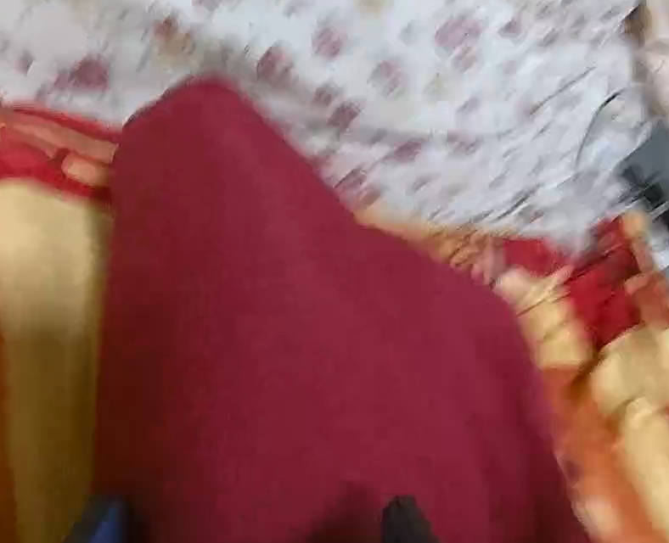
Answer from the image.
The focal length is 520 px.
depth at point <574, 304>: 18.2 inches
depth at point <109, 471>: 4.6 inches
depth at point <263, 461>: 4.4 inches
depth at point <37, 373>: 6.0 inches
